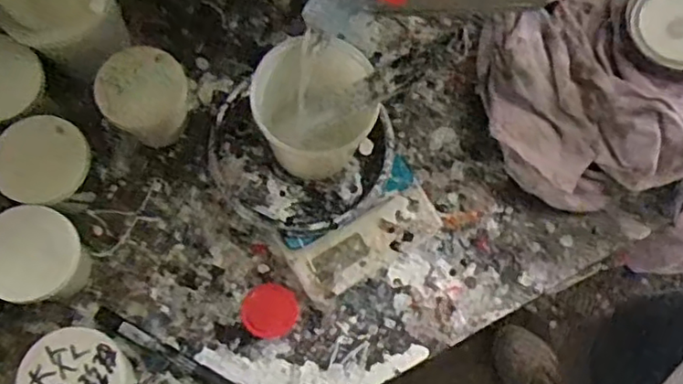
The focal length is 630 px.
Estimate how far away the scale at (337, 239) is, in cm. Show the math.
Edge pixels: (244, 80), (377, 274)
Physical size ≈ 20.4 cm
Apparent size = √((377 - 244)² + (274 - 80)²) = 235 px
Distance = focal length · physical size / apparent size = 630 · 20.4 / 235 = 54.7 cm
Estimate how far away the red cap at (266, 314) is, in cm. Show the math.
Edge pixels: (240, 310), (300, 310)
Physical size ≈ 5.0 cm
Apparent size = 300 - 240 = 60 px
Distance = focal length · physical size / apparent size = 630 · 5.0 / 60 = 52.5 cm
